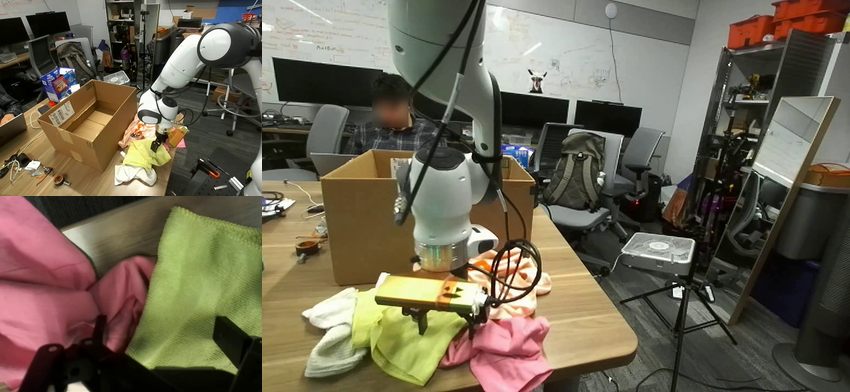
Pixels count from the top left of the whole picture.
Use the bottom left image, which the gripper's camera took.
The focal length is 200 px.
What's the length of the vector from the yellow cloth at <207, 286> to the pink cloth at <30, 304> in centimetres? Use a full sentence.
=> The yellow cloth at <207, 286> and the pink cloth at <30, 304> are 12.4 cm apart.
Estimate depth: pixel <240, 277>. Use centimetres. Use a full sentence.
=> From where the picture was taken, pixel <240, 277> is about 15.0 cm away.
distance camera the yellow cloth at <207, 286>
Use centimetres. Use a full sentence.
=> The distance between the lens and the yellow cloth at <207, 286> is 14.7 cm.
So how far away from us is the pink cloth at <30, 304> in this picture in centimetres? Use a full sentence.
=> The camera sees the pink cloth at <30, 304> at a depth of 13.0 cm.
